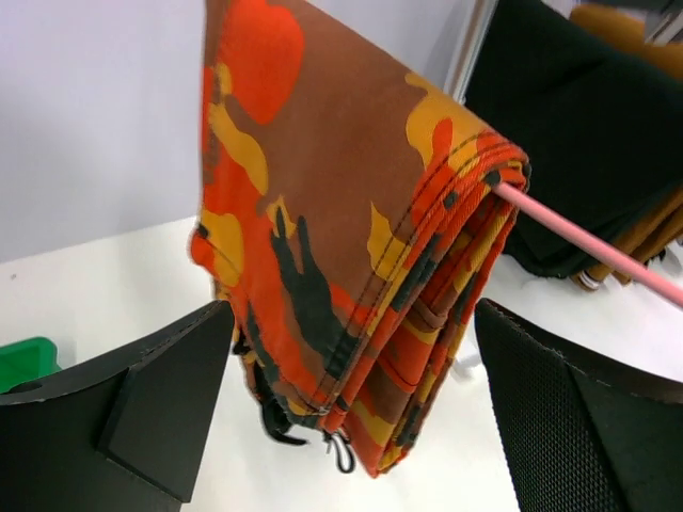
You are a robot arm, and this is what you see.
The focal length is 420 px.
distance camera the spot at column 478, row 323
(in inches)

5.8 in

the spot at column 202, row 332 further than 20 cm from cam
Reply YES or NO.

NO

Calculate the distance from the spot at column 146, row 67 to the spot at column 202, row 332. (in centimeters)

42.6 cm

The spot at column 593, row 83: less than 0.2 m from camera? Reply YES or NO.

NO

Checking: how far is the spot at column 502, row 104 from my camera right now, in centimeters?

49.9 cm

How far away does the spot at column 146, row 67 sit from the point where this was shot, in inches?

17.4 in

